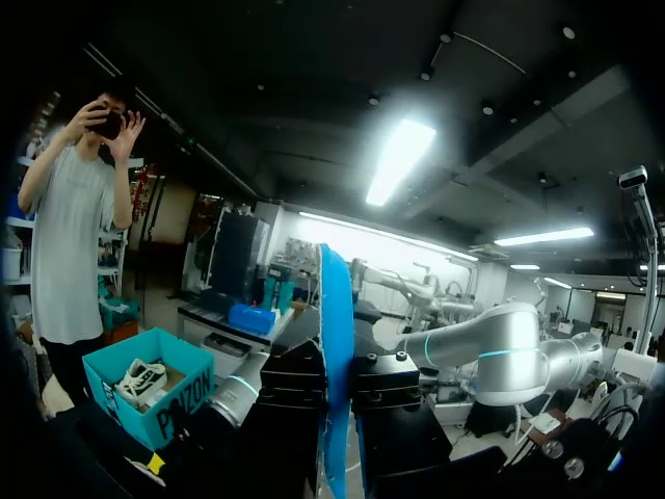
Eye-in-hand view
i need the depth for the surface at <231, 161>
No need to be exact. 11 ft
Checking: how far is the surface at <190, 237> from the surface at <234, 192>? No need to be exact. 5 ft
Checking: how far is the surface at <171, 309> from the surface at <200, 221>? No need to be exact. 6 ft
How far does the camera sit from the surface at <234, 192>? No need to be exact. 15 ft
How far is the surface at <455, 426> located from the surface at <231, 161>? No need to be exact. 17 ft
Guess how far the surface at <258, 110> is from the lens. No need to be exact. 8 ft
